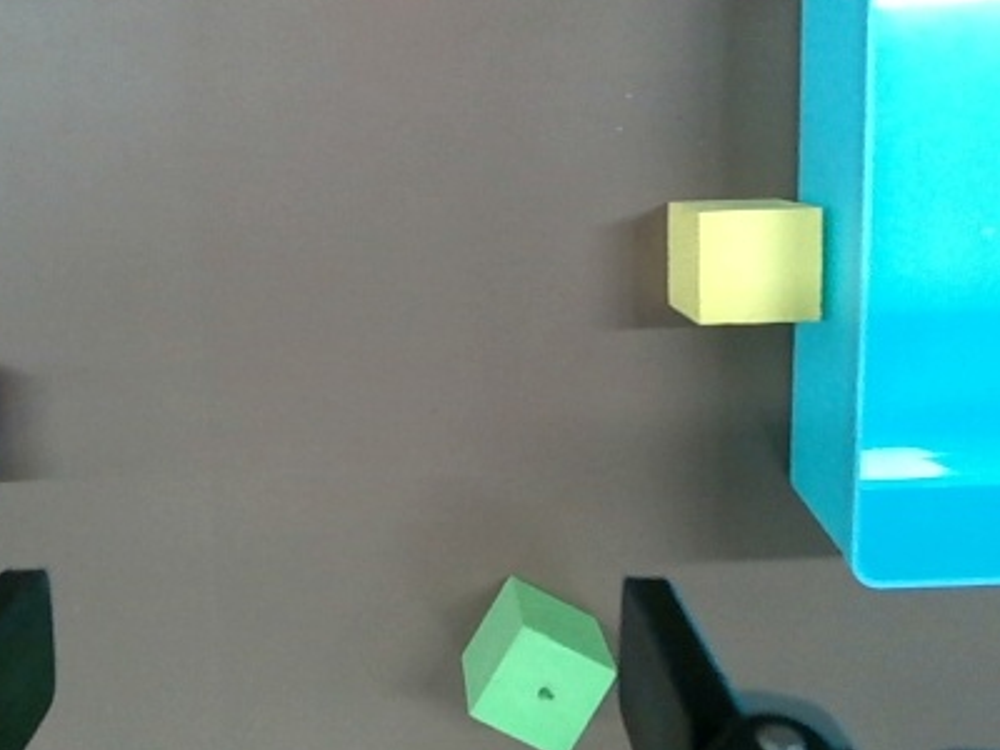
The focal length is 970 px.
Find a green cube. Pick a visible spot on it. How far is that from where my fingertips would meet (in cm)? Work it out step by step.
Where the fingertips would meet: pixel (345, 598), depth ≈ 16.4 cm
Green cube: pixel (538, 661), depth ≈ 52.2 cm
Forward = object depth − fingertip depth = 52.2 − 16.4 = 35.8 cm
Right of the fingertips ≈ 8.1 cm
Down from the fingertips ≈ 16.5 cm
Distance = √(forward² + right² + down²) = √(35.8² + 8.1² + 16.5²) = 40.2 cm
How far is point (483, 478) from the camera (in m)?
0.570
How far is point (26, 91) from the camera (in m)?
0.537
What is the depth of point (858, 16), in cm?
45.9
